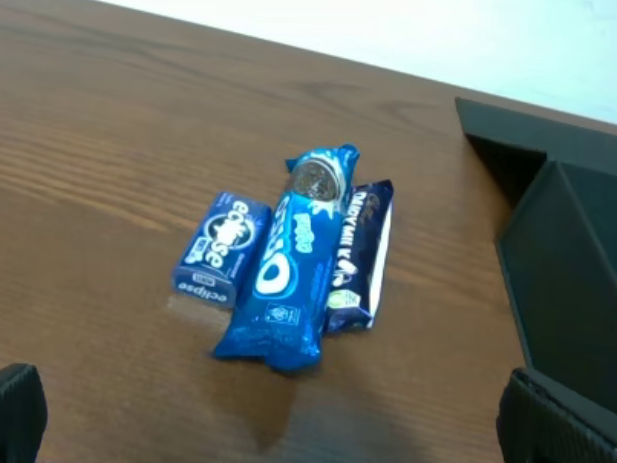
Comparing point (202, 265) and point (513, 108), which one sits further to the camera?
point (513, 108)

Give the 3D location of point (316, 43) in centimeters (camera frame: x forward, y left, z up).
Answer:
(59.3, -0.8, 22.5)

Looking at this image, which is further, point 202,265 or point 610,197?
point 610,197

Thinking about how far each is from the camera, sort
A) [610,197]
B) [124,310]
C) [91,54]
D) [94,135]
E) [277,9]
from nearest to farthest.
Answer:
1. [124,310]
2. [610,197]
3. [94,135]
4. [91,54]
5. [277,9]

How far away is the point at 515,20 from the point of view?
0.559 meters

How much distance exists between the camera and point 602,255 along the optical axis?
27.4cm

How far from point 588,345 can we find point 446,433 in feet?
0.280

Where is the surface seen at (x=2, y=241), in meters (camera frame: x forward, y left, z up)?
(0.287, 0.186, -0.006)

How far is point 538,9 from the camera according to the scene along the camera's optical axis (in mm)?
551

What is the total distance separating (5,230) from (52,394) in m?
0.121

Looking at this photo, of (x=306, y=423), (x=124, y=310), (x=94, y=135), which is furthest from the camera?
(x=94, y=135)

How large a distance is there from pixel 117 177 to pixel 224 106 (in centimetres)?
14.2

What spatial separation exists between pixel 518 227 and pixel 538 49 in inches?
12.35

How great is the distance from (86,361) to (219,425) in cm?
7.6

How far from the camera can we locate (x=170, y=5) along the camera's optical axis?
22.74 inches

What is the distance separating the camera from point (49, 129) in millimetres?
376

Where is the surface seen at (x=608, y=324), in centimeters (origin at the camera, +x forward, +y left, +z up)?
(25.7, -14.7, -4.5)

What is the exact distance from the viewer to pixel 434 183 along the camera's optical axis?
0.436 metres

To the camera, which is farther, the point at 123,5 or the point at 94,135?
the point at 123,5

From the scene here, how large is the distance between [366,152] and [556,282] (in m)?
0.200

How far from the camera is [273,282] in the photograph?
0.262 meters

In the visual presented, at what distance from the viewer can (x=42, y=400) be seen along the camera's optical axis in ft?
0.312

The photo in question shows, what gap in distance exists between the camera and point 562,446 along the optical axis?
8.0 cm
